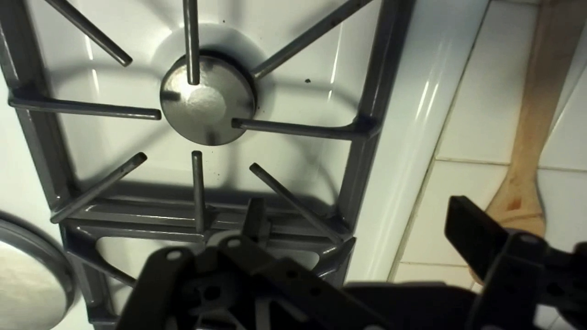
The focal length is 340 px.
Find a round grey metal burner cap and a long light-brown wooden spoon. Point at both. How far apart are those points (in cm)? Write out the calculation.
Round grey metal burner cap: at (211, 107), depth: about 25.0 cm
Long light-brown wooden spoon: at (532, 138), depth: about 25.8 cm
Gap across the image: about 24.5 cm
Depth gap = 25.8 - 25.0 = 0.8 cm
Distance = sqrt(gap across the image^2 + depth gap^2) = sqrt(24.5^2 + 0.8^2) = 24.5 cm
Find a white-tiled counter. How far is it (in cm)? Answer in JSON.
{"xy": [481, 105], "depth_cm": 24.8}
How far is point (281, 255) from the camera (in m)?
0.340
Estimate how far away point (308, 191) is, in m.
0.323
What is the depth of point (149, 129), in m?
0.286
